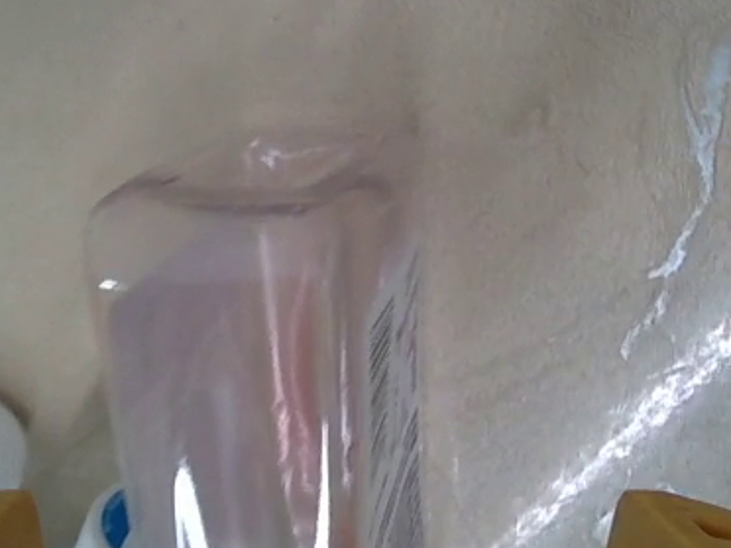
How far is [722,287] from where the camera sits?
15.3 centimetres

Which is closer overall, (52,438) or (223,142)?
(223,142)

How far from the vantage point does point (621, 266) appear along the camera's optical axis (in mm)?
155

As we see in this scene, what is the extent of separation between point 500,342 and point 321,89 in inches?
2.56

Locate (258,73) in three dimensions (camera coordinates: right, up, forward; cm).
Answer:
(-2.2, 4.1, 15.7)

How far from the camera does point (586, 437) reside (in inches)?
6.71

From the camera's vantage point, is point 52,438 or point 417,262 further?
point 52,438

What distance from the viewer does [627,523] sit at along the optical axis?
0.092 m

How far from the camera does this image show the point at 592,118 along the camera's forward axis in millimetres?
147

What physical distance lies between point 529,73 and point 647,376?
66 mm

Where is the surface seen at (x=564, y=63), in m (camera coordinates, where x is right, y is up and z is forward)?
(0.037, 0.039, 0.144)

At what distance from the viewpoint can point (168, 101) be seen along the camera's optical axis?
0.535 feet

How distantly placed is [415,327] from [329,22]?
0.066 m

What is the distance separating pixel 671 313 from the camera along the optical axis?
157 millimetres

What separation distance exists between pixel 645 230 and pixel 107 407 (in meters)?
0.135

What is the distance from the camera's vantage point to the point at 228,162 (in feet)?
0.540

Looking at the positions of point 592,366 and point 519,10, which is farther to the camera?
point 592,366
